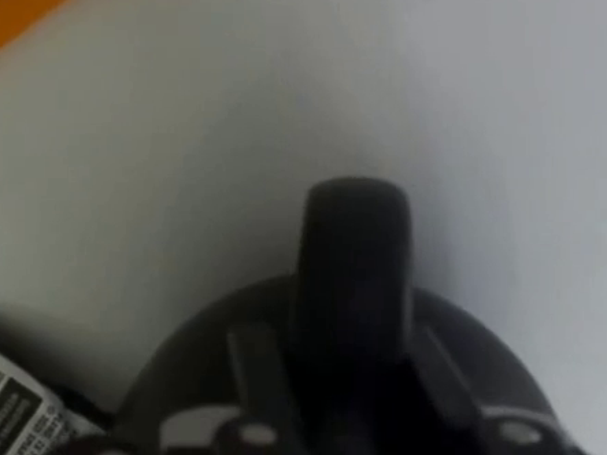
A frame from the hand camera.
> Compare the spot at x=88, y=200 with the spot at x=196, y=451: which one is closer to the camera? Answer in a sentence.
When the spot at x=88, y=200 and the spot at x=196, y=451 are compared by distance to the camera, the closer is the spot at x=196, y=451.
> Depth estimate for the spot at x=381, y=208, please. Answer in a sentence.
The z-distance from the camera to the spot at x=381, y=208 is 16.0 cm.
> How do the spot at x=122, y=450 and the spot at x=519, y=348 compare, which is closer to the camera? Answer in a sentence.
Of the spot at x=122, y=450 and the spot at x=519, y=348, nearest the camera position is the spot at x=122, y=450.
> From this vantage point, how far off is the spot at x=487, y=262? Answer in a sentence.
In camera coordinates, the spot at x=487, y=262 has a depth of 25.0 cm.
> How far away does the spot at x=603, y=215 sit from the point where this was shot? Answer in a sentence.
From the lens, the spot at x=603, y=215 is about 24.2 cm away.
